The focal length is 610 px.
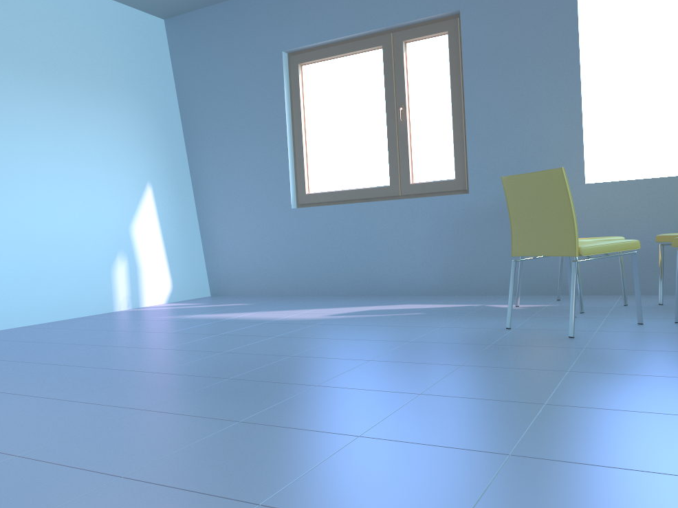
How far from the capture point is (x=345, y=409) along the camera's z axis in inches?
65.4

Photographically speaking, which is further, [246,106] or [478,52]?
[246,106]

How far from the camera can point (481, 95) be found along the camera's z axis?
13.6ft

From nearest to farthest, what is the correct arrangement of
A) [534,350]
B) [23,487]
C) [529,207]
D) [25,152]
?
1. [23,487]
2. [534,350]
3. [529,207]
4. [25,152]

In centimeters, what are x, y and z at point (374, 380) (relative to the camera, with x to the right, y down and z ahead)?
(11, 41, 197)

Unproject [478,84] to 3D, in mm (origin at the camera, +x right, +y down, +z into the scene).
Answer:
(951, -1155, 4161)

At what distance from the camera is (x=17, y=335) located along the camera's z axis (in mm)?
3540

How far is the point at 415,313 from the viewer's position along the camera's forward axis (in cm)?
349

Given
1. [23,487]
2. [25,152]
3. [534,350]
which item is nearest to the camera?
[23,487]

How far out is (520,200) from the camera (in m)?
2.69

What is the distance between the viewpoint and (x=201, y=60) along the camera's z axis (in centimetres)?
532

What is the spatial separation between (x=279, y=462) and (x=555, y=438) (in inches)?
23.9

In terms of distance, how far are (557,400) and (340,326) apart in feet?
5.39

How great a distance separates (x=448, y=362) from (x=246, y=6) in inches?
156

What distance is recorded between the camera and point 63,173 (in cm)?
432

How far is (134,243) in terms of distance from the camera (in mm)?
4771

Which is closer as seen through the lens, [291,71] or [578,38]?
[578,38]

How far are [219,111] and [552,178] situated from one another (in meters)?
3.47

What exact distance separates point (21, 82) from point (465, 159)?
3.09 m

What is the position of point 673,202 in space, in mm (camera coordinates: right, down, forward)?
(1999, -308, 3630)

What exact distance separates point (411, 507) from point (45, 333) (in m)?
3.15

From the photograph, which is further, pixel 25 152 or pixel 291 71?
pixel 291 71

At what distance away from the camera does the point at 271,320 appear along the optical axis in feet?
11.7
